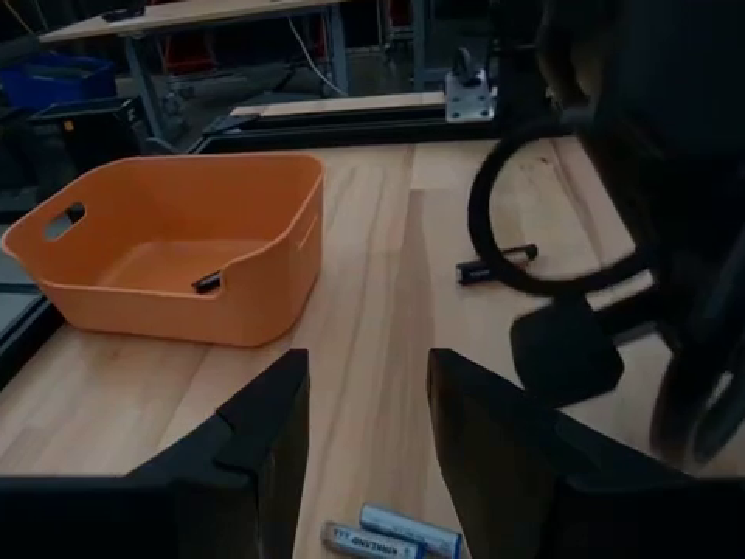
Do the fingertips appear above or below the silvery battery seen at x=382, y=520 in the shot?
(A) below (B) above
B
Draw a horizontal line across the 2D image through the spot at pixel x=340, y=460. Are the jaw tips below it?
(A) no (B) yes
A
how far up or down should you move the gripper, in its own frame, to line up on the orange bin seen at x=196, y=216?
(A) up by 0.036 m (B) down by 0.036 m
B
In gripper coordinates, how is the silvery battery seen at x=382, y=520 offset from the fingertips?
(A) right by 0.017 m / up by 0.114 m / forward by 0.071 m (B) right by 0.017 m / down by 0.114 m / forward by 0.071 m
B
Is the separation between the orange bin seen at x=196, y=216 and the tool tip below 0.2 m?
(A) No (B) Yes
A
